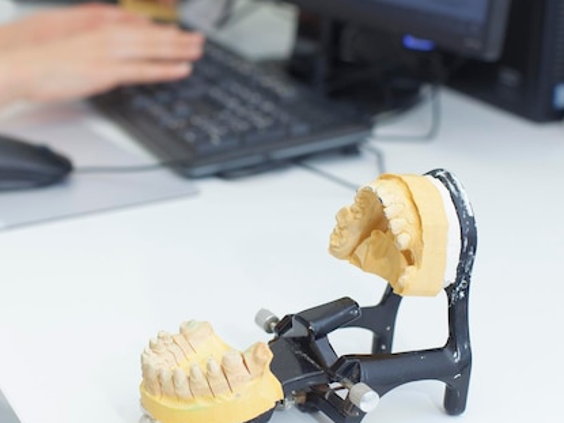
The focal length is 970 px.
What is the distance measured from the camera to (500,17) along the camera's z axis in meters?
0.82

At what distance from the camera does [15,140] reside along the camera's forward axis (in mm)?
804

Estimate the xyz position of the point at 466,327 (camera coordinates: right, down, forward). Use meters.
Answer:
(0.10, 0.06, 0.53)

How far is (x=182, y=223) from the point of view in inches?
29.5

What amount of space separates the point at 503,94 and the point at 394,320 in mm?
519

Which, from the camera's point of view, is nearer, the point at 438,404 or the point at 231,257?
the point at 438,404

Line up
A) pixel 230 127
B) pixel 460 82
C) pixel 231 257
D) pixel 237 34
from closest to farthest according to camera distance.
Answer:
pixel 231 257, pixel 230 127, pixel 460 82, pixel 237 34

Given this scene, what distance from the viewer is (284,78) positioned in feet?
3.27

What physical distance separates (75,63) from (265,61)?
0.86 feet

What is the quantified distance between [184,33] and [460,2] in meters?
0.33

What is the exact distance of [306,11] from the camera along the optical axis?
1.03 metres

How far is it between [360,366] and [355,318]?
1.4 inches

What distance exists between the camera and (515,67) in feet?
3.27

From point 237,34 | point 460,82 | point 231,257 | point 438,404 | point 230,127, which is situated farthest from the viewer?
point 237,34

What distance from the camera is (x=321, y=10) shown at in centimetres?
99

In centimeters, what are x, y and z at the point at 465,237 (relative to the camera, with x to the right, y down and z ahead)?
(9, 1, 49)

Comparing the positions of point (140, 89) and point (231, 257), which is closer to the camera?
point (231, 257)

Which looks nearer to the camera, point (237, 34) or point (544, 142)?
point (544, 142)

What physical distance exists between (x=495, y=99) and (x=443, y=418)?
0.57 m

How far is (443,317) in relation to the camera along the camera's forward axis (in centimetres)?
63

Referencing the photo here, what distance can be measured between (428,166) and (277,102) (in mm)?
157

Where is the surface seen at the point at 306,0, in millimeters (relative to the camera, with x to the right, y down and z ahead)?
(25, -219, 1009)

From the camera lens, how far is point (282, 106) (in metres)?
0.91
